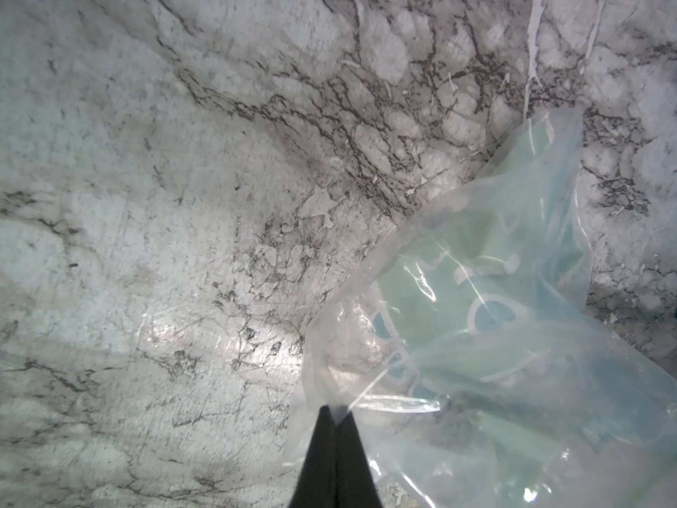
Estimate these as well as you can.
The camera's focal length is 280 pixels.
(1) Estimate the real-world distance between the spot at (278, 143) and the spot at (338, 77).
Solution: roughly 0.043 metres
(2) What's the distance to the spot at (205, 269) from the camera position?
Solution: roughly 0.144 metres
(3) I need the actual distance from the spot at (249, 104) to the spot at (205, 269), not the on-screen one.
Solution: roughly 0.079 metres
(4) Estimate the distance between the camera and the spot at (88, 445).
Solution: roughly 0.145 metres
